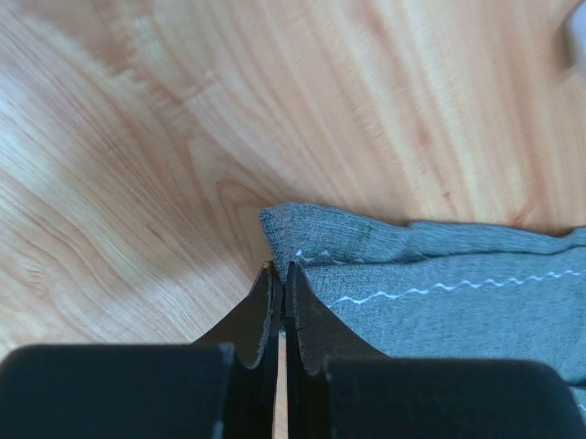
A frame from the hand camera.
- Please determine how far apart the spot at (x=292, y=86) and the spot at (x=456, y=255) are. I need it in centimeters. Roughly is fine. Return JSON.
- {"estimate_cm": 13}
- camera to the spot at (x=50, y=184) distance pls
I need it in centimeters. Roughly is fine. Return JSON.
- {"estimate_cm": 12}
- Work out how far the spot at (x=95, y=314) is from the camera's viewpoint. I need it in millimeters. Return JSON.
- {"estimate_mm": 143}
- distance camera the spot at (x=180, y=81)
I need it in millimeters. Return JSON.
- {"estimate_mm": 128}
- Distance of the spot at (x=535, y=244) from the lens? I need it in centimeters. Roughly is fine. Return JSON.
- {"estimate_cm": 25}
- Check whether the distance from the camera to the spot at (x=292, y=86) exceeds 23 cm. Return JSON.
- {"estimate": false}
